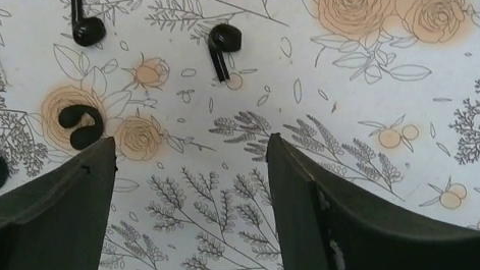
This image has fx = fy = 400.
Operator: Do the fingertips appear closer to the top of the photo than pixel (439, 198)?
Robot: Yep.
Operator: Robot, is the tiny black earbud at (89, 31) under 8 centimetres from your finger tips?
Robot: Nope.
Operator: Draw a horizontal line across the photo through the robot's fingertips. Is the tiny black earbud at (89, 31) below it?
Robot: Nope.
